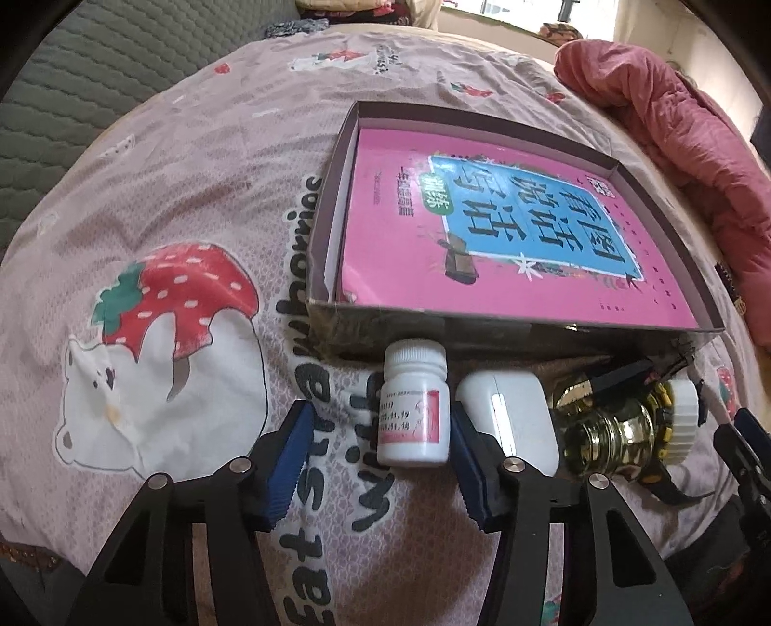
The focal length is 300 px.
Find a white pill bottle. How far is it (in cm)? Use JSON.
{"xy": [415, 405], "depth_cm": 10.0}
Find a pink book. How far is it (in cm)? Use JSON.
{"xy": [482, 231], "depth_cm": 16.7}
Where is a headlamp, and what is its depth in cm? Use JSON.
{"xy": [612, 434], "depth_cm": 9.3}
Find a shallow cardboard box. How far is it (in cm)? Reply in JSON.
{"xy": [333, 193], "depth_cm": 14.8}
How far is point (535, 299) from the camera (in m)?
0.145
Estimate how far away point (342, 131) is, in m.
0.169
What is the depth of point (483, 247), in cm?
16.0
